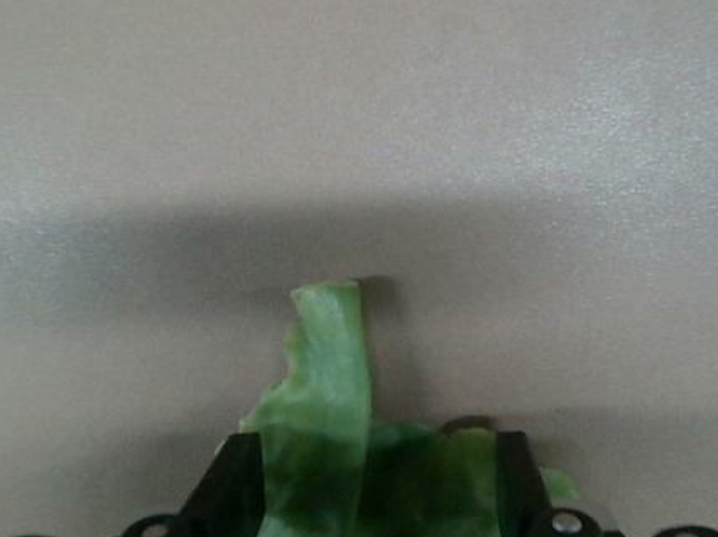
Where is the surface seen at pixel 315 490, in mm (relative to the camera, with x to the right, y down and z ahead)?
(-10, 52, 158)

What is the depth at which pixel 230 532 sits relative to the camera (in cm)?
13.9

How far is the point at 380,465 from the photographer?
0.548ft

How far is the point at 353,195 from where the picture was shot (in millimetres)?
167

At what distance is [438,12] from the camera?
6.29 inches

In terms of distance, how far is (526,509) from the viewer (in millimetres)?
122

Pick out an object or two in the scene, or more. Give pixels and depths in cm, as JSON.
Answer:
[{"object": "crumpled lettuce", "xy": [325, 374], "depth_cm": 15.7}]

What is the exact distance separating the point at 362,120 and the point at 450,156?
24 mm

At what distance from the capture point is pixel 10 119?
7.07 inches

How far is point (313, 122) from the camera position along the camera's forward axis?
16.7 centimetres

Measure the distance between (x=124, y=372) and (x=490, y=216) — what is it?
0.10m

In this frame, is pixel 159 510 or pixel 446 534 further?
pixel 159 510

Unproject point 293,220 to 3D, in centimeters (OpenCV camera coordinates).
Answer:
(-1.7, -1.3, 17.0)

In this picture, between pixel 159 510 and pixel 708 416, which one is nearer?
pixel 708 416

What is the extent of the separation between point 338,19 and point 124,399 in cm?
11.4

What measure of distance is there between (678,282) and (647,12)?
6.8cm

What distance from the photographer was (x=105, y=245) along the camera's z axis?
0.18 meters
